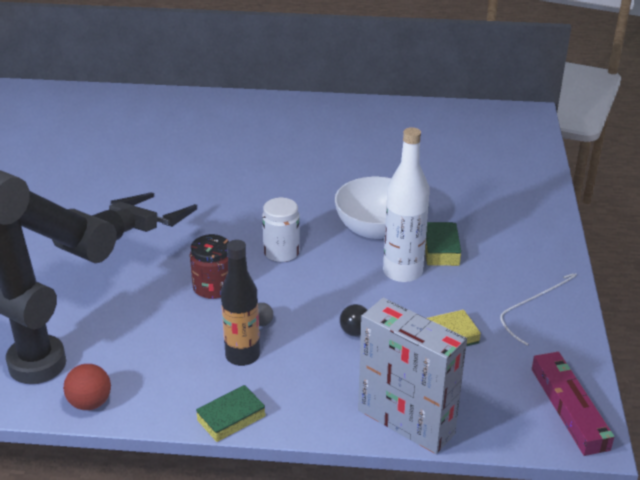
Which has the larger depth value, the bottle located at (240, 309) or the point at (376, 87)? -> The point at (376, 87)
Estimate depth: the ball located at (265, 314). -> 169 cm
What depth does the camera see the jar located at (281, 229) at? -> 182 cm
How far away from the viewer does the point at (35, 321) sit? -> 153 cm
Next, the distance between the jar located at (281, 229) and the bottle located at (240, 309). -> 29 cm
